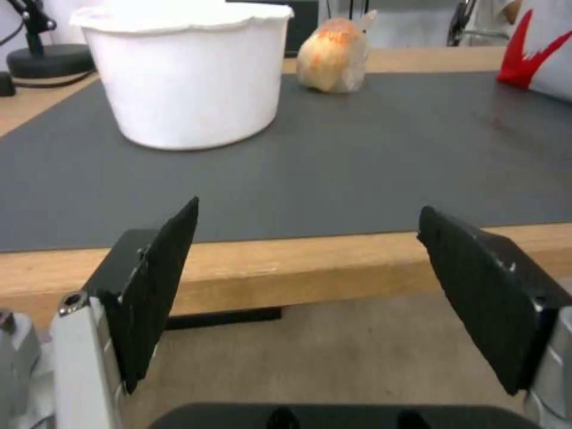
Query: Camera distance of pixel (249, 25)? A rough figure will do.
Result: About 10 in
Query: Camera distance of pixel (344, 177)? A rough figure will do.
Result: About 10 in
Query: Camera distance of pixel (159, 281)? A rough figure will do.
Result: About 4 in
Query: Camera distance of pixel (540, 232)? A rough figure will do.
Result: About 8 in
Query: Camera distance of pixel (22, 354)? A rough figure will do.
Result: About 3 in
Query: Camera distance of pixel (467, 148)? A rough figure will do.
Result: About 12 in
